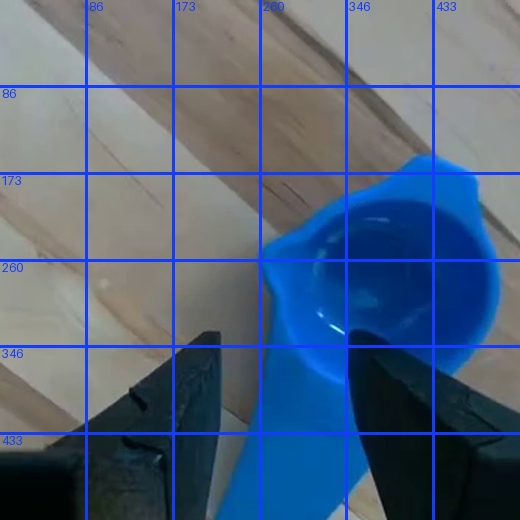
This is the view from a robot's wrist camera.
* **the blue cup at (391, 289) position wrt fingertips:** right: 1.2 inches, up: 0.1 inches and forward: 1.0 inches
